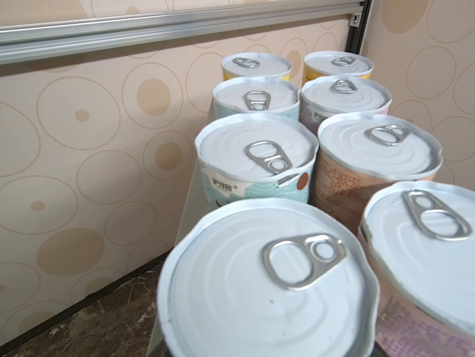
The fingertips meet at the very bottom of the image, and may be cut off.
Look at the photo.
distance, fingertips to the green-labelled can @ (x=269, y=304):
0.028 m.
